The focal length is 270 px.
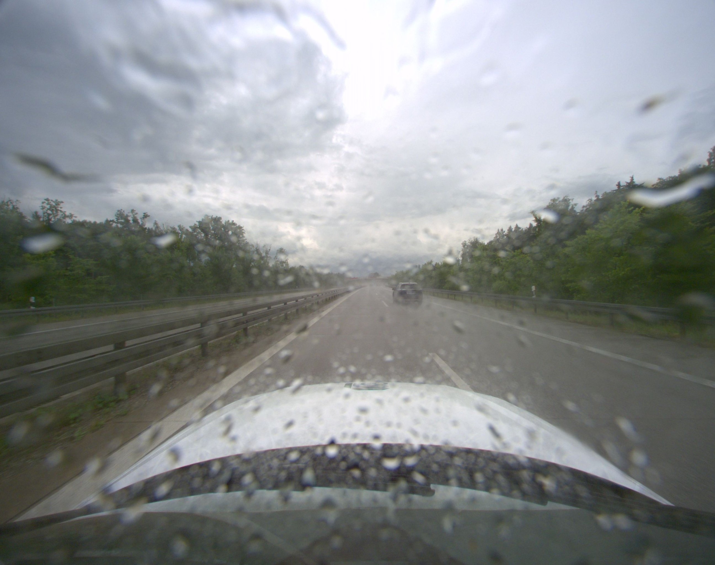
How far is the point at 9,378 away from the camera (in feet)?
9.49

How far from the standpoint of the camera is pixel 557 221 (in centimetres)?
5081

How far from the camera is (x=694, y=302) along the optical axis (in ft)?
32.3

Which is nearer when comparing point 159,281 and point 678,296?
point 678,296

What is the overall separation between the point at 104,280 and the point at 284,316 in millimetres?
15889

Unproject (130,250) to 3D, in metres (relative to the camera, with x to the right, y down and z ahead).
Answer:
(-18.35, -2.37, 21.12)

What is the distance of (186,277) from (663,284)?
35793 millimetres

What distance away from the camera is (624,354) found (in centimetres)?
534

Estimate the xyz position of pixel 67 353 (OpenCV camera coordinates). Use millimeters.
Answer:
(-3441, 838, 3123)

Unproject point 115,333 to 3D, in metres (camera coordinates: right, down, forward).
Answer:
(-3.34, 0.70, 3.62)

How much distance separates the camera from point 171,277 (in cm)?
2575

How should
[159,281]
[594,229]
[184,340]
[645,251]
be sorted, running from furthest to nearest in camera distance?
[159,281] → [594,229] → [645,251] → [184,340]

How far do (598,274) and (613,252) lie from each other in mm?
1148

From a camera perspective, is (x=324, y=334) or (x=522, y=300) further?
(x=522, y=300)

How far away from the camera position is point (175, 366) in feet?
17.4

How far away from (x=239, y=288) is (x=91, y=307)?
22.6 metres

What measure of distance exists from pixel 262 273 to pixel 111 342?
1919 inches

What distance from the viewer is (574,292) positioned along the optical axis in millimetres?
14576

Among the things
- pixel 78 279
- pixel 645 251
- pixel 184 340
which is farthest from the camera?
pixel 78 279

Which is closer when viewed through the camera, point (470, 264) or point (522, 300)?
point (522, 300)

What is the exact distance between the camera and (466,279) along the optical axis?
30.2 meters

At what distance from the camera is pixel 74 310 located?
14.7 meters

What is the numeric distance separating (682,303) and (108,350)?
54.8 feet
